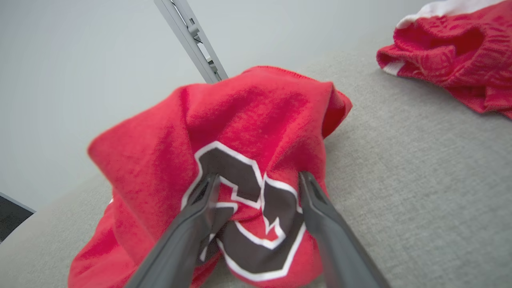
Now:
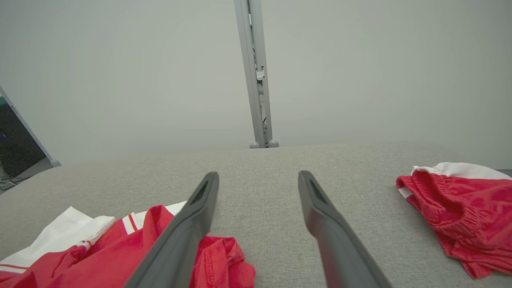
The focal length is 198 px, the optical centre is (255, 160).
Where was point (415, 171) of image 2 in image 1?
[396, 31]
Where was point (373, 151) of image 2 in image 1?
[343, 51]
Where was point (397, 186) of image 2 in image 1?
[381, 65]
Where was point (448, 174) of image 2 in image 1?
[440, 14]
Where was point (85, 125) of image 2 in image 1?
[47, 164]
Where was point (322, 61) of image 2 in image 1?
out of view
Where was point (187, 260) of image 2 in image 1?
on the gripper
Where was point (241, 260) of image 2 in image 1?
hidden
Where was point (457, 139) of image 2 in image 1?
hidden
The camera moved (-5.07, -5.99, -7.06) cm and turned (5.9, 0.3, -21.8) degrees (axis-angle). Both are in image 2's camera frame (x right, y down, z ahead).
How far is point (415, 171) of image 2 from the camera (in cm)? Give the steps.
In image 1: (396, 31)
Lens distortion: too large to triangulate
Estimated depth ≈ 25.9 cm
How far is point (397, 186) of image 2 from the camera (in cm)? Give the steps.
In image 1: (381, 65)
Lens distortion: small
Corrected for the turn = (381, 65) rotated by (-5.9, -0.3, 21.8) degrees = (397, 139)
Parallax in y = 139 - 186 = -47 px
Pixels from centre = 139 - 160 = -21 px
Depth = (focal length · move down - pixels from centre · move ahead) / parallax = (198 · (-5.99) - (-21) · (-7.06)) / (-47) = (-1186.02 - 148.26) / (-47) = -1334.28 / (-47) = 28.4 cm
